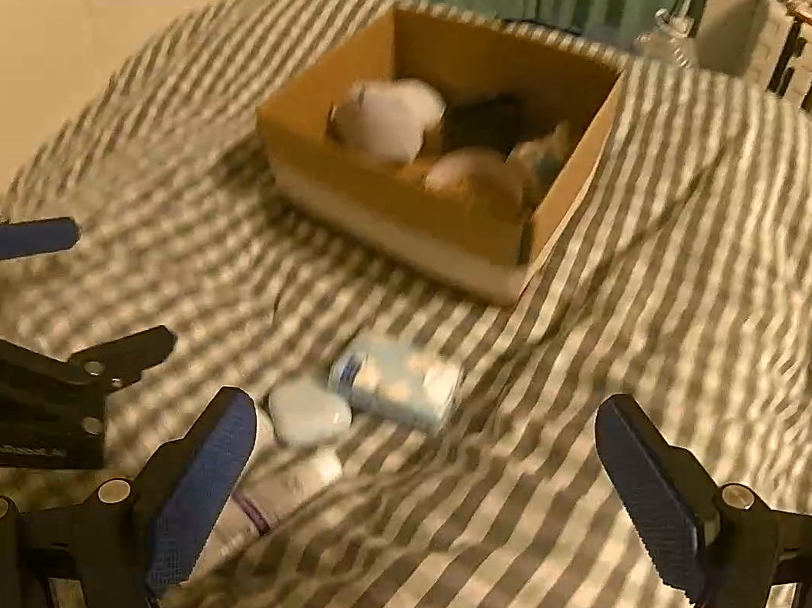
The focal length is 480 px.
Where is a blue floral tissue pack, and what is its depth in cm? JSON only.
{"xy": [391, 378], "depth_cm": 27.3}
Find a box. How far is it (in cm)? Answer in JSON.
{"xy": [490, 256], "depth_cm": 28.2}
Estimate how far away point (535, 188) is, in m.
0.346
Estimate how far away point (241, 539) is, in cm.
19.4
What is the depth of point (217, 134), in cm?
40.5
